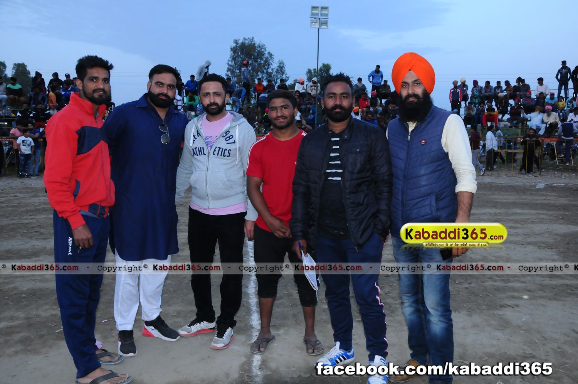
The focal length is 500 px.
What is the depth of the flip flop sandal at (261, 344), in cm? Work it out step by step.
Edge pixels: (272, 334), (257, 354)
Actual span ≈ 16.1 cm
Span in pixels = √((272 - 257)² + (354 - 334)²) = 25 px
Depth = focal length × actual span / span in pixels = 500 × 16.1 / 25 = 322.0 cm
